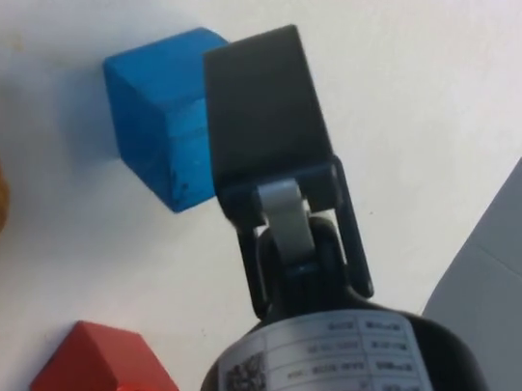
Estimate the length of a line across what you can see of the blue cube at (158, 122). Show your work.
Real span ≈ 6.4 cm
Edge pixels: (153, 191), (166, 38)
Span in pixels = √((166 − 153)² + (191 − 38)²) = 154 px
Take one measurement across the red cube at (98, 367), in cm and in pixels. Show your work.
Real span ≈ 6.7 cm
Edge pixels: (34, 379), (156, 358)
Span in pixels = √((156 − 34)² + (379 − 358)²) = 124 px
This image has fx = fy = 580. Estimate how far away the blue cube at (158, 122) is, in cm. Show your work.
Depth = focal length × real span ÷ span in pixels = 580 × 6.4 ÷ 154 = 24.1 cm
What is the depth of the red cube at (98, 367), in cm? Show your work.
Depth = focal length × real span ÷ span in pixels = 580 × 6.7 ÷ 124 = 31.3 cm
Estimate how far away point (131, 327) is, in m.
0.347
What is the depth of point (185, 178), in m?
0.231
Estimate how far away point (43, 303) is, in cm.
29.6
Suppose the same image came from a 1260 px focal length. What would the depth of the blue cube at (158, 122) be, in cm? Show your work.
Depth = focal length × real span ÷ span in pixels = 1260 × 6.4 ÷ 154 = 52.4 cm
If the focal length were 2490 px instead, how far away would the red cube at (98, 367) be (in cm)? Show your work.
Depth = focal length × real span ÷ span in pixels = 2490 × 6.7 ÷ 124 = 134.5 cm
